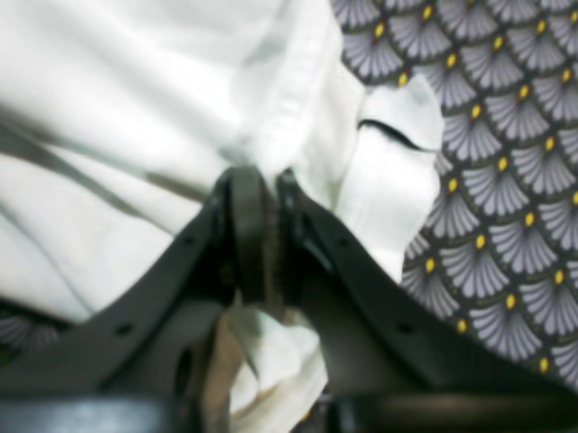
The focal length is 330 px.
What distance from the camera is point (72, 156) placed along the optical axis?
0.121 meters

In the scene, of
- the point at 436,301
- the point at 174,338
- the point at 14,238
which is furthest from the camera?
the point at 436,301

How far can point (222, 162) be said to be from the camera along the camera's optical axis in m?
0.125

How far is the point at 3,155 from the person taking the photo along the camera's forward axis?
4.69 inches

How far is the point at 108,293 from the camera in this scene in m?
0.117

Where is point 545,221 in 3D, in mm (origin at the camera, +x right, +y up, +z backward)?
(120, -2, -162)

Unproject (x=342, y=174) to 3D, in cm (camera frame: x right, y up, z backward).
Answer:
(2.2, 1.8, -13.8)

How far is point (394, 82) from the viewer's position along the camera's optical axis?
163 millimetres

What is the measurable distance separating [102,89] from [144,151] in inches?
1.14

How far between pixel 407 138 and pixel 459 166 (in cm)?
3.3

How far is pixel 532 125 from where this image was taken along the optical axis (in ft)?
0.554

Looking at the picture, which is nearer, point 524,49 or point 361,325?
point 361,325

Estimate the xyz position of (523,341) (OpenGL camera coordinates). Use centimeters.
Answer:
(10.3, -5.6, -15.2)

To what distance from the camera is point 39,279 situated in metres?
0.117

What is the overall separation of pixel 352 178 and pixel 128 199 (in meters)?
0.089

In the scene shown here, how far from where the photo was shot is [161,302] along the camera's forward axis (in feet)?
0.206

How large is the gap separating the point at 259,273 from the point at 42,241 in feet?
0.282

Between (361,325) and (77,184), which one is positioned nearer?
(361,325)

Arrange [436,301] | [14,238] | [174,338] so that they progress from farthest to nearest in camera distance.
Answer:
[436,301] → [14,238] → [174,338]

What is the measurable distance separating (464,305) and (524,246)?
41 millimetres

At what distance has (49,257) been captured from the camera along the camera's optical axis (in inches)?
4.61

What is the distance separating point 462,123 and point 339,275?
0.131 meters

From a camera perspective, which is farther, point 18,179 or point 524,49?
point 524,49
